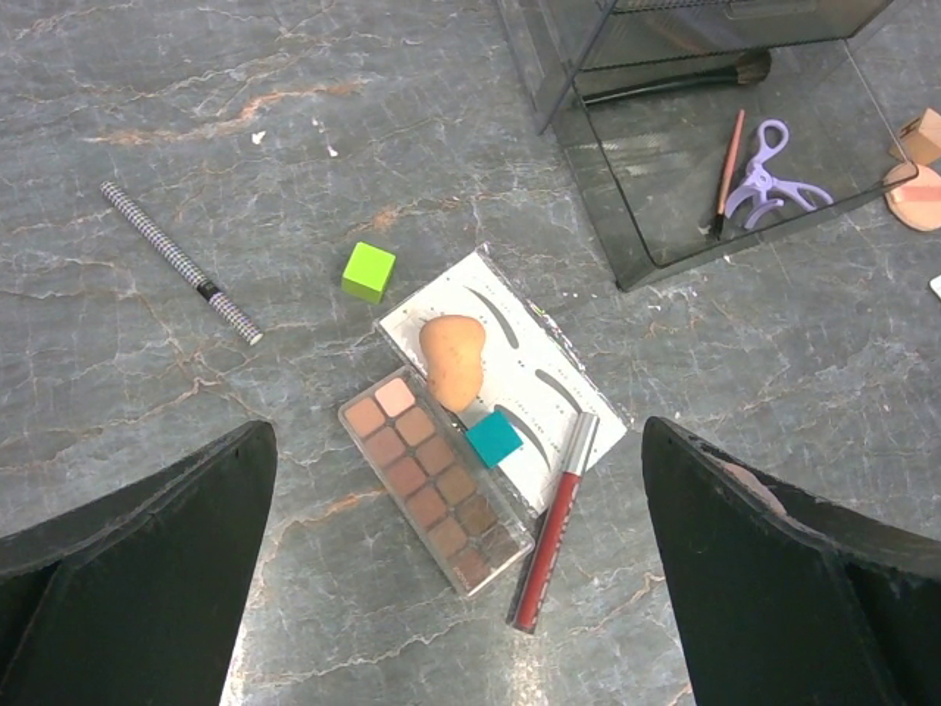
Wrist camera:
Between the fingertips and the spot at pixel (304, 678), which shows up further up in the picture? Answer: The fingertips
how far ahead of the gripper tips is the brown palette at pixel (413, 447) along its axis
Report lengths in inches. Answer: ~4.5 in
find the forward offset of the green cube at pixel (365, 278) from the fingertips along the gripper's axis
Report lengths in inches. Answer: ~7.5 in
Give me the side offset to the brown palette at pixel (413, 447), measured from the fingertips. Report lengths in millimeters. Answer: 27 mm to the left
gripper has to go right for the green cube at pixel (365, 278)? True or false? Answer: False
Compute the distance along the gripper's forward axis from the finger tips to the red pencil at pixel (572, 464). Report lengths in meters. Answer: ~0.111 m
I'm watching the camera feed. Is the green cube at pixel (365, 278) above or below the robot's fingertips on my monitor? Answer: Above
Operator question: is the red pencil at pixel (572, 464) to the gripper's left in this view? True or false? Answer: False
